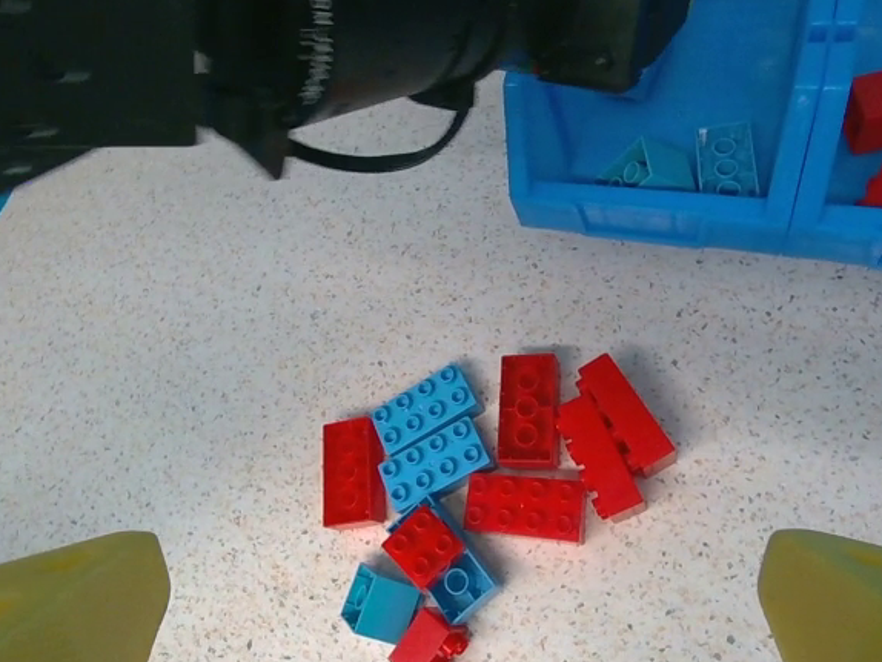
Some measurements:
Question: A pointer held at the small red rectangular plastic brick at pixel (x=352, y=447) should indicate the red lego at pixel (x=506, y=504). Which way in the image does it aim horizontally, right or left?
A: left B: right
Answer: B

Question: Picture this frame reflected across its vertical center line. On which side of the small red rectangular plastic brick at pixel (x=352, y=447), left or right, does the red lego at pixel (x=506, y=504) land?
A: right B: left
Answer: B

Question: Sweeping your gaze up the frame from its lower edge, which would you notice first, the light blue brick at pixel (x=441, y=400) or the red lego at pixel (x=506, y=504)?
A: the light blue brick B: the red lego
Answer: B

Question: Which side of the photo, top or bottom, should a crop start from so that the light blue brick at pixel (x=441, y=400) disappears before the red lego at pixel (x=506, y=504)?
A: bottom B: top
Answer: B

